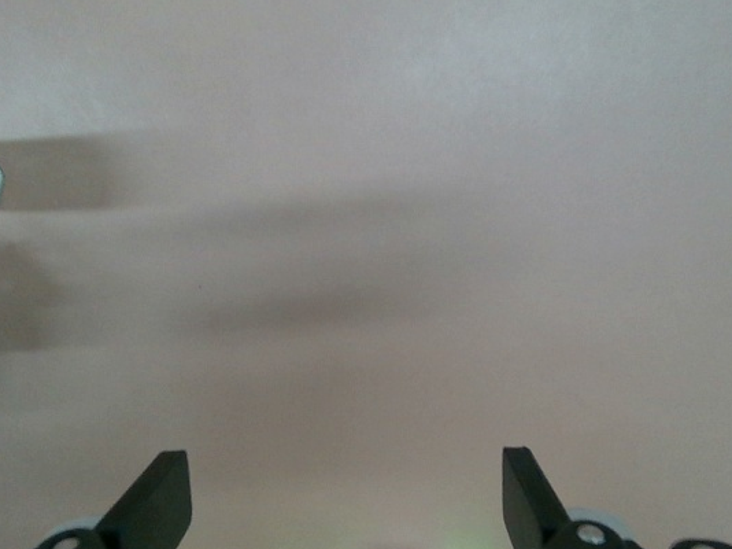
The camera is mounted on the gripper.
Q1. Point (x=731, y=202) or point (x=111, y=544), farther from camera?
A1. point (x=731, y=202)

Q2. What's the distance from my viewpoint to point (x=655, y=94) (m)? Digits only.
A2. 0.498

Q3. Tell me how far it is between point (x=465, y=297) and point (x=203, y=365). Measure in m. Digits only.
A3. 0.312

